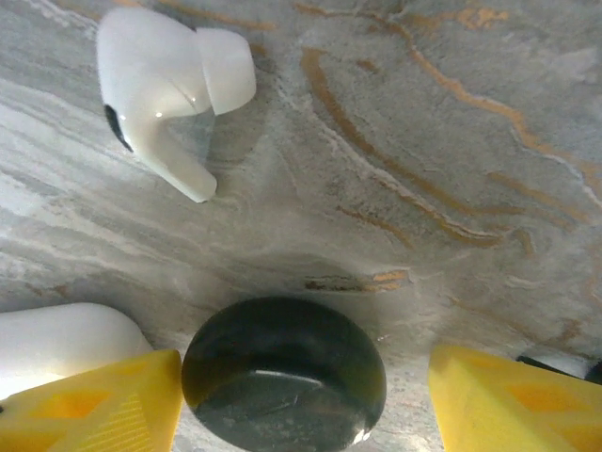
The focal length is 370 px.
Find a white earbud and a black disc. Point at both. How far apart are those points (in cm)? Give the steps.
White earbud: pixel (164, 70), depth ≈ 5.1 cm
Black disc: pixel (283, 376), depth ≈ 7.3 cm
Offset across the image ≈ 5.4 cm
Depth offset = 7.3 - 5.1 = 2.2 cm
Total distance = √(offset across the image² + depth offset²) = √(5.4² + 2.2²) = 5.8 cm
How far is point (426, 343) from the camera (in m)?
0.10
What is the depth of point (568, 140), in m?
0.06
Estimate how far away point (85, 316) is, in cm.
8.9
